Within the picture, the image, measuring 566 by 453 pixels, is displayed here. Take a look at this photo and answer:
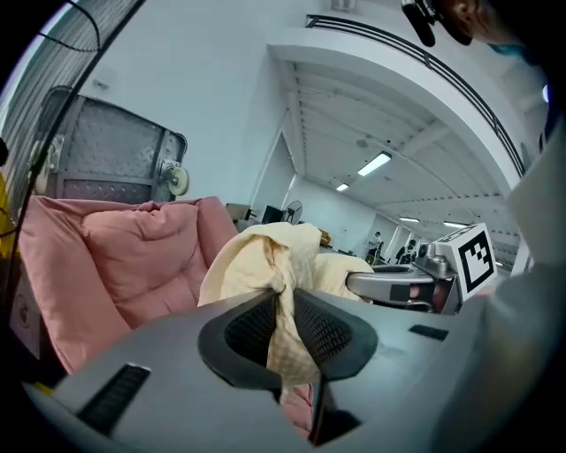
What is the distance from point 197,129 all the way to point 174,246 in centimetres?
89.5

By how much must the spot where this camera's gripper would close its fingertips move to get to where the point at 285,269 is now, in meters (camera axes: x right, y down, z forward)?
(-0.007, -0.017, 0.000)

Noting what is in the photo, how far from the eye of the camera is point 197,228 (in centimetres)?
47.6

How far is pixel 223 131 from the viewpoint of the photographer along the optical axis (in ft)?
3.17

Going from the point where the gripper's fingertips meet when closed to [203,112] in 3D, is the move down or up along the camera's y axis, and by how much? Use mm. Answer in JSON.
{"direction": "up", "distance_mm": 860}

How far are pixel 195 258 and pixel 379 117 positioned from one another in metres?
2.63

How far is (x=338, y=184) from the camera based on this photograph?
4663 millimetres

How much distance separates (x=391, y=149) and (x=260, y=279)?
9.087 ft

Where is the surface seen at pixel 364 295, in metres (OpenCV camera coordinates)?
(0.091, 0.078, 0.128)

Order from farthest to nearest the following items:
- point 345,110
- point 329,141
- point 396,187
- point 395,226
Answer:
point 395,226 → point 396,187 → point 329,141 → point 345,110

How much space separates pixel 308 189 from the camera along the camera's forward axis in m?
5.01

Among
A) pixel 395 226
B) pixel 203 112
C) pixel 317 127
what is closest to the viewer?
pixel 203 112

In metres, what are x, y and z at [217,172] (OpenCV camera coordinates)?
(-0.632, -0.520, 1.162)

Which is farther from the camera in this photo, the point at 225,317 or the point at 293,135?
the point at 293,135

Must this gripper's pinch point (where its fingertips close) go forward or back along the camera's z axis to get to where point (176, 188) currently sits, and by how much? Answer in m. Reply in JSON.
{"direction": "forward", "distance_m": 0.378}

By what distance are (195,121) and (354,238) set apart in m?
5.77

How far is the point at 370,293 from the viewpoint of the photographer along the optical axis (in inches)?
4.85

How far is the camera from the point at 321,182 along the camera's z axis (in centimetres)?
492.0

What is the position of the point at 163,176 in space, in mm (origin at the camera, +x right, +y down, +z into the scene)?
(-567, -233, 482)

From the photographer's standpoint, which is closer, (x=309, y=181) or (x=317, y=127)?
(x=317, y=127)

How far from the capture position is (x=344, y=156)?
3.10m

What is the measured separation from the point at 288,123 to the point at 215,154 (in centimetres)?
198.2

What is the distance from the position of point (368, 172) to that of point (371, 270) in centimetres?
334.5

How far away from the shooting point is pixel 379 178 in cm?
324.8

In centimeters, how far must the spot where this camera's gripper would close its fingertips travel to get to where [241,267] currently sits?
4.9

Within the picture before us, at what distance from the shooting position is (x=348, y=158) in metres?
3.13

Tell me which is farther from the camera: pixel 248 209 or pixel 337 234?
pixel 337 234
